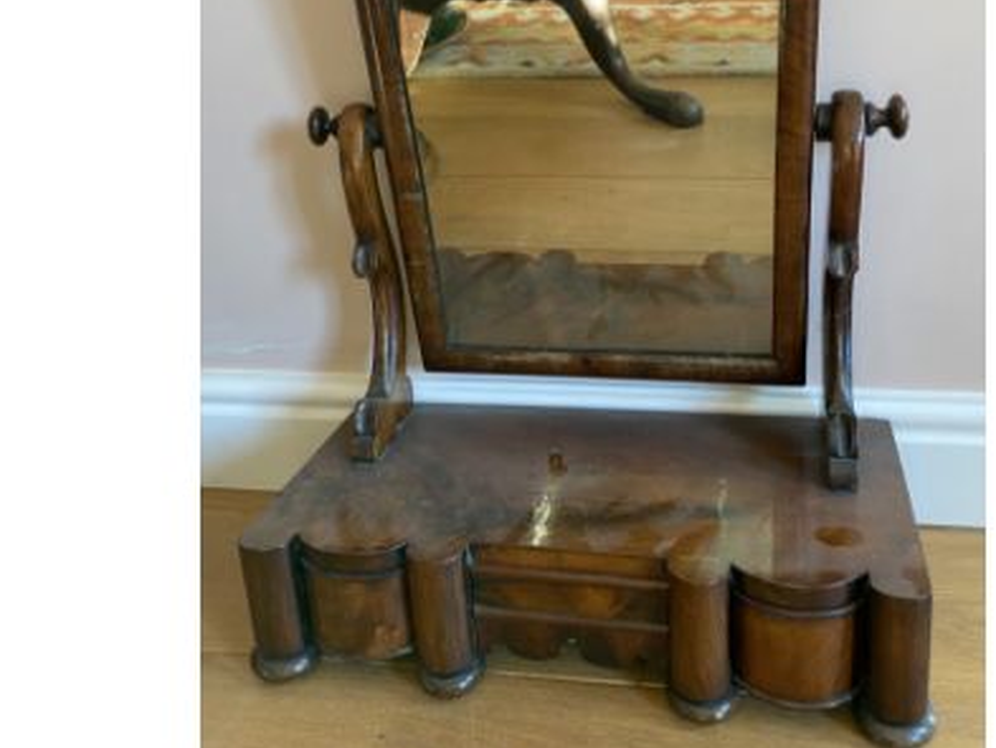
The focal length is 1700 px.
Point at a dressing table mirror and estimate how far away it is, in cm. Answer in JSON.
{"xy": [599, 262], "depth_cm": 146.6}
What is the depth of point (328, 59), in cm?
149.9
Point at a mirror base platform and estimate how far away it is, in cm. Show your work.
Position in the image: (609, 561)
Endpoints: (244, 536), (928, 581)
Apparent size = sqrt((928 - 244)**2 + (581 - 536)**2) = 685 px
Real size ~ 55.0 cm
Distance from the camera = focal length * real size / apparent size = 1700 * 55.0 / 685 = 136.5 cm
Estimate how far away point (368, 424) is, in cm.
148.0
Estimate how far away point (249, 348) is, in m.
1.650
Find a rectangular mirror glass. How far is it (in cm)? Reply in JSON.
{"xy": [594, 102], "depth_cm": 140.5}
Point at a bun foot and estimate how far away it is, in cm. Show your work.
Position in the image: (893, 731)
Endpoints: (857, 721), (933, 734)
Apparent size = sqrt((933 - 857)**2 + (734 - 721)**2) = 77 px
Real size ~ 5.9 cm
Distance from the camera = focal length * real size / apparent size = 1700 * 5.9 / 77 = 130.3 cm
